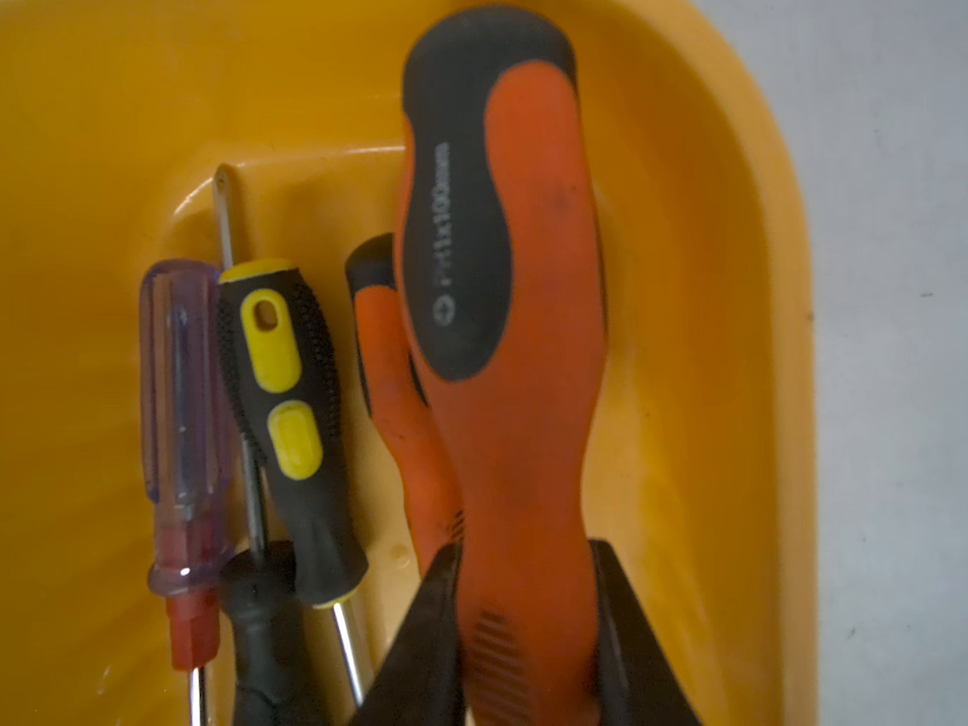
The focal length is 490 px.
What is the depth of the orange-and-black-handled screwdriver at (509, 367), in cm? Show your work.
Physical span ≈ 2.6 cm
Edge pixels: (419, 375), (604, 359)
Span in the image = √((604 - 419)² + (375 - 359)²) = 186 px
Distance from the camera = focal length · physical span / span in the image = 490 · 2.6 / 186 = 6.8 cm
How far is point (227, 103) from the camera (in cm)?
11.7
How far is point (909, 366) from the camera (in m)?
0.126
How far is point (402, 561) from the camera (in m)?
0.139
